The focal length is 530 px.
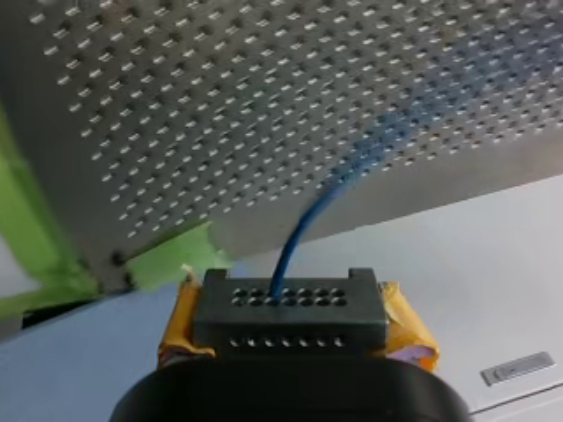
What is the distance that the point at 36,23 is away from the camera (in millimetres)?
311

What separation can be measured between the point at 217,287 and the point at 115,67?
26.1 cm

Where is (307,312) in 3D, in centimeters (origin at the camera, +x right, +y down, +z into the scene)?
(0.5, 2.1, 11.1)

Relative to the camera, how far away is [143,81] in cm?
35.0

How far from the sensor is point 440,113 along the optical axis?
43.3 cm

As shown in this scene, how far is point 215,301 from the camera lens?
0.377ft

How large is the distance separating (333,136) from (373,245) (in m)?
0.630

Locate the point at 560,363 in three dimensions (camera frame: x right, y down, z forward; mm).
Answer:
(446, 244, 846)

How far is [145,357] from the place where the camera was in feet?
1.695

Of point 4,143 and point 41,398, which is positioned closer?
point 4,143

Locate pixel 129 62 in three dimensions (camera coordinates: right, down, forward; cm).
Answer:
(-9.8, -9.6, 34.5)

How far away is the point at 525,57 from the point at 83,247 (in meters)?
0.379

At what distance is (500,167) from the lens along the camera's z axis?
1.613 feet

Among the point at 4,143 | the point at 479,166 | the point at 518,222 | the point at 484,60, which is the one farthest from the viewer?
the point at 518,222

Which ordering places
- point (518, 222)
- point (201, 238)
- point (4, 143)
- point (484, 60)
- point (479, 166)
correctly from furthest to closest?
point (518, 222) → point (479, 166) → point (201, 238) → point (484, 60) → point (4, 143)

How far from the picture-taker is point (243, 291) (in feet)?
0.390

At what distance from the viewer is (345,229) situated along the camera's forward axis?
494mm

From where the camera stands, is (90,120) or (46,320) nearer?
(90,120)

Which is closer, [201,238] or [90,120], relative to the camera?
[90,120]

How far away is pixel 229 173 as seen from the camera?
0.417 m

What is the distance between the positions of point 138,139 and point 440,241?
2.498 feet

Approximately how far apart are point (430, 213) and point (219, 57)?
79.8 centimetres

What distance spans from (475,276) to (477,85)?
610 mm
